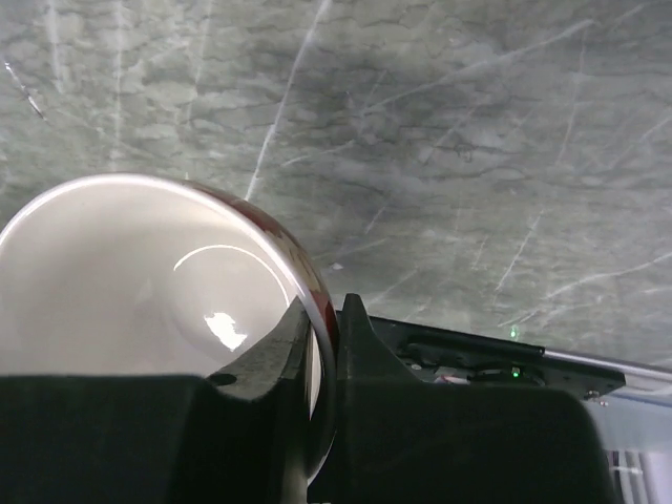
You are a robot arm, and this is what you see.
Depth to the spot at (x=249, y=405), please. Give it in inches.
I'd estimate 1.7 in.
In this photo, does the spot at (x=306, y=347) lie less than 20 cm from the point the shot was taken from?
yep
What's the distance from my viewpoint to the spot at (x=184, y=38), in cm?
I'd say 17.5 cm.
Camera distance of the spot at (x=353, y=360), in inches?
Depth: 3.3 in.
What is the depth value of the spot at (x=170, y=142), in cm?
Close to 22.9 cm.
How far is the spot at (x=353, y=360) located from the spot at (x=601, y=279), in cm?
About 24.4 cm apart.
